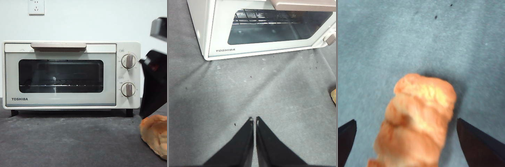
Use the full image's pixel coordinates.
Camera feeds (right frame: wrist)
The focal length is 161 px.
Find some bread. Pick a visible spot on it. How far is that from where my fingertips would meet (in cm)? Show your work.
Where the fingertips would meet: pixel (407, 124), depth ≈ 12.3 cm
Bread: pixel (417, 122), depth ≈ 12.8 cm
Ahead = object depth - fingertip depth = 12.8 - 12.3 = 0.5 cm
Right of the fingertips ≈ 0.8 cm
Down from the fingertips ≈ -0.1 cm
Distance = √(ahead² + right² + down²) = √(0.5² + 0.8² + (-0.1)²) = 0.9 cm
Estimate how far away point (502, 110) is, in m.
0.154
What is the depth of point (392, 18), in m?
0.200
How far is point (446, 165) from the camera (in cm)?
15.3
